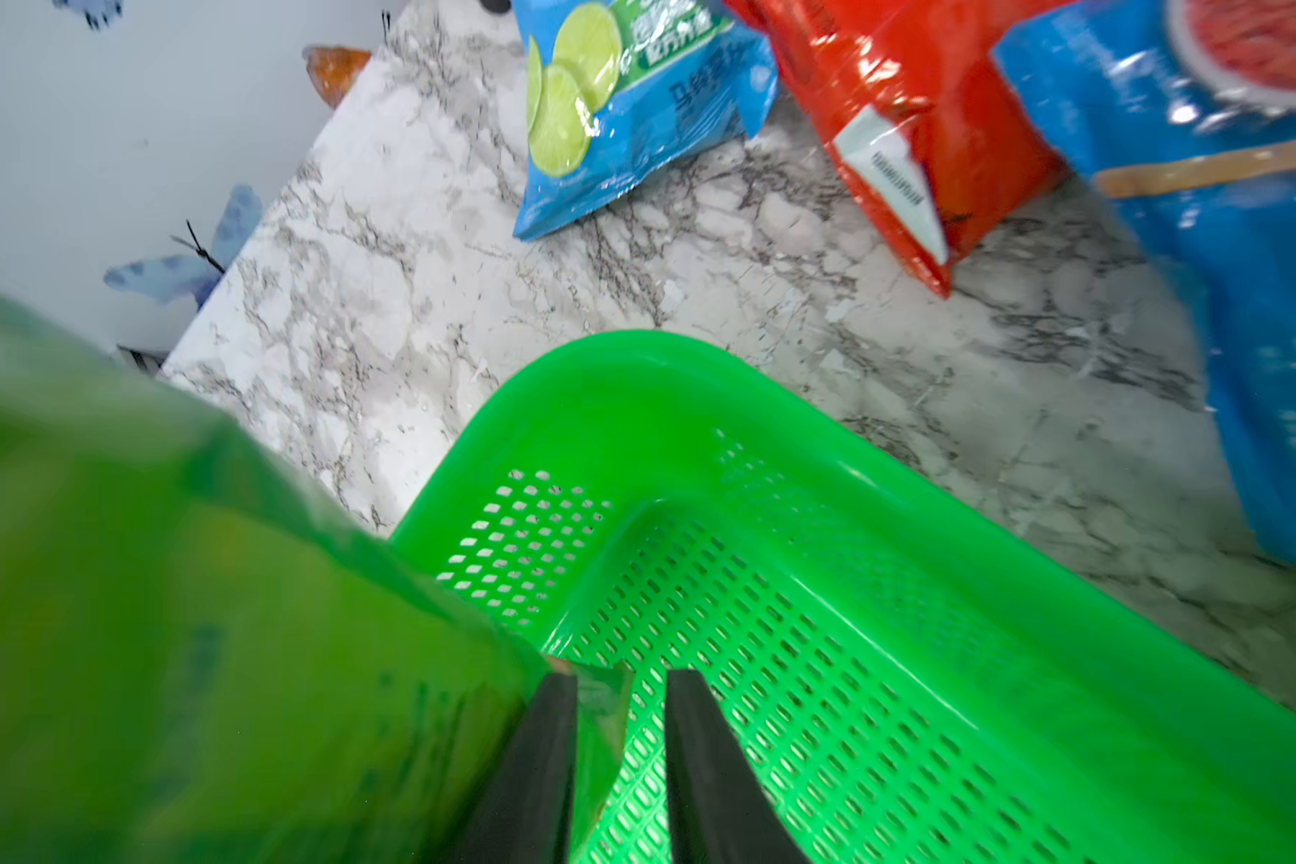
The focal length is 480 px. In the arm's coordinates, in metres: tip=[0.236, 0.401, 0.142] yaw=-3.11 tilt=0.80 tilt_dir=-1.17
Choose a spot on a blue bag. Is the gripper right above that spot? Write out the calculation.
Blue bag: pixel (650, 76)
Where the gripper would land: (713, 634)
Offset right in the image ≈ -0.007 m
Offset up in the image ≈ 0.221 m
Image right, in the arm's axes = (cos(yaw), sin(yaw)) = (cos(-3.11), sin(-3.11)) = (-1.000, -0.032)
Image up, in the arm's axes = (-sin(yaw), cos(yaw)) = (0.032, -1.000)
Move = offset right · image right + offset up · image up = -0.007 · (-1.000, -0.032) + 0.221 · (0.032, -1.000) = (0.014, -0.221) m
New position = tip + move = (0.236, 0.401) + (0.014, -0.221) = (0.250, 0.180) m
Length of the move = √(0.014² + (-0.221)²) = 0.221 m
Lined up (within 0.02 m)? 0.221 ≥ 0.02, so no
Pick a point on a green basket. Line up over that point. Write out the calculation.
Green basket: pixel (962, 712)
Where the gripper would land: (713, 634)
Offset right in the image ≈ 0.087 m
Offset up in the image ≈ -0.021 m
Image right, in the arm's axes = (cos(yaw), sin(yaw)) = (cos(-3.11), sin(-3.11)) = (-1.000, -0.032)
Image up, in the arm's axes = (-sin(yaw), cos(yaw)) = (0.032, -1.000)
Move = offset right · image right + offset up · image up = 0.087 · (-1.000, -0.032) + (-0.021) · (0.032, -1.000) = (-0.088, 0.018) m
New position = tip + move = (0.236, 0.401) + (-0.088, 0.018) = (0.148, 0.419) m
Length of the move = √((-0.088)² + 0.018²) = 0.090 m
Lined up before the move (within 0.02 m)? 0.090 ≥ 0.02, so no
